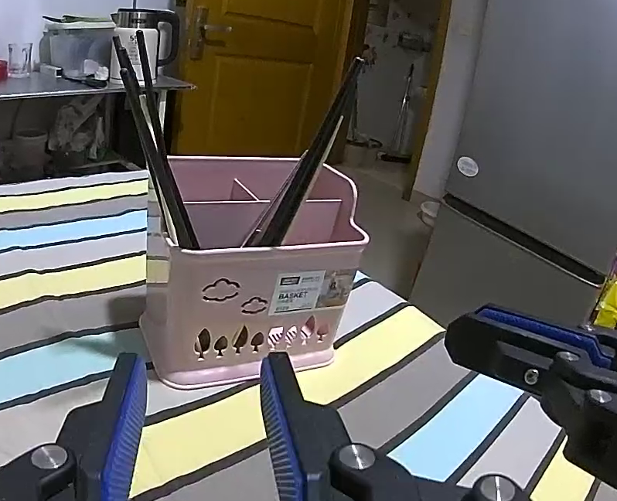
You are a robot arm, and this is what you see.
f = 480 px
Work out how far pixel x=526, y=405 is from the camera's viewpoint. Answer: 38.1 centimetres
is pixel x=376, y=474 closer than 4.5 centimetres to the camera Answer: no
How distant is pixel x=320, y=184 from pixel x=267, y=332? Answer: 13.2 centimetres
